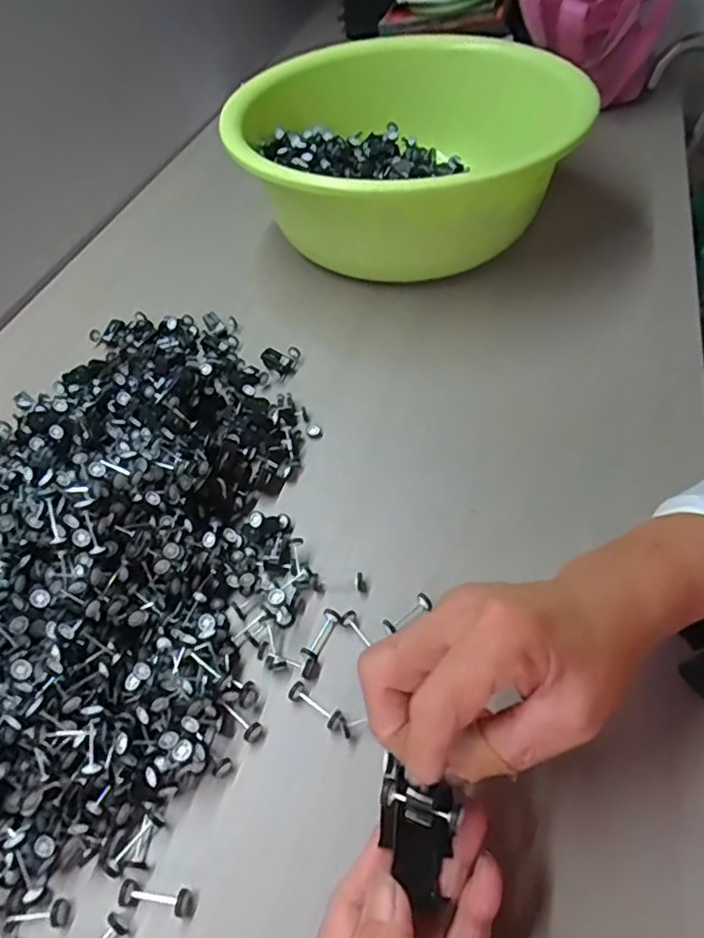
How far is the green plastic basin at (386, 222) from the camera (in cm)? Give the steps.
Edges: (219, 115), (596, 115)
Physical span ≈ 37.2 cm
Apparent span = 596 − 219 = 377 px
Focal length ≈ 600 px
Distance = focal length × physical span ÷ apparent span = 600 × 37.2 ÷ 377 = 59.2 cm
